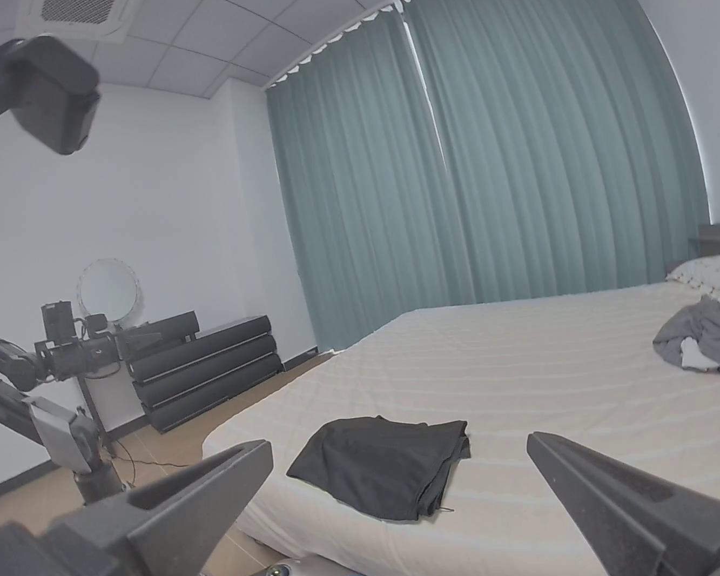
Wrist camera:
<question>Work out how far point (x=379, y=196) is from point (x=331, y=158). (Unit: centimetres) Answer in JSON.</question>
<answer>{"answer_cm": 62}</answer>
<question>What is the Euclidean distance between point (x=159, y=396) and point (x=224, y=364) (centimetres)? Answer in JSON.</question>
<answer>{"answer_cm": 57}</answer>
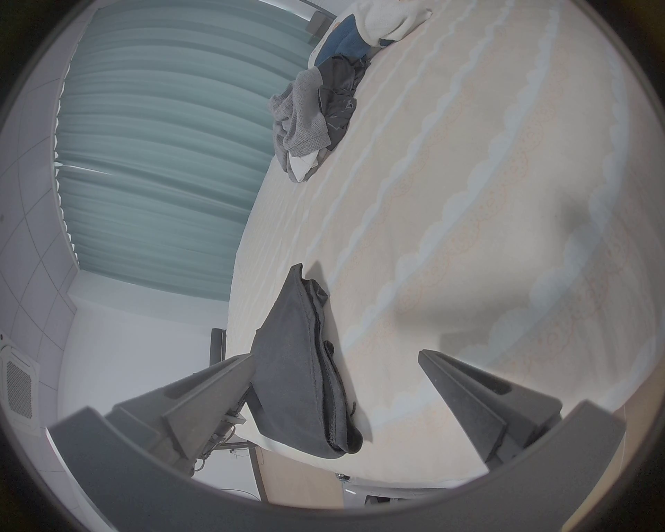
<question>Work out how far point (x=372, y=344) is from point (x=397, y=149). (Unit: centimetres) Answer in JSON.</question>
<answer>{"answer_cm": 19}</answer>
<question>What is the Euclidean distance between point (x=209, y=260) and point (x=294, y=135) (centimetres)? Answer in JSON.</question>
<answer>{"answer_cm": 219}</answer>
